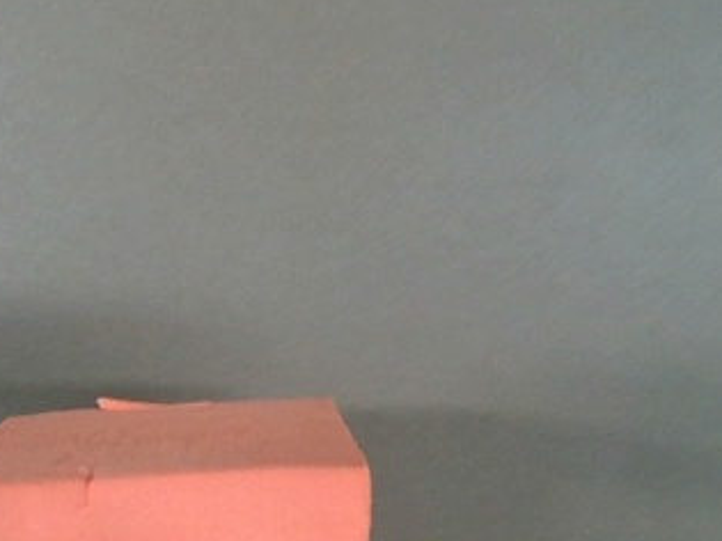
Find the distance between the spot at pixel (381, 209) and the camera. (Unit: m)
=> 0.248
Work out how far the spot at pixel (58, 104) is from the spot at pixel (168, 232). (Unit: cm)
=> 4.9
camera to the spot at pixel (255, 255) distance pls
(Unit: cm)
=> 24.7
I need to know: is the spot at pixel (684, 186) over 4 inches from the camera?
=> Yes.
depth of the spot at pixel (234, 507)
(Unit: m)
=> 0.115
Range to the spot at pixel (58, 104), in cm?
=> 24.4
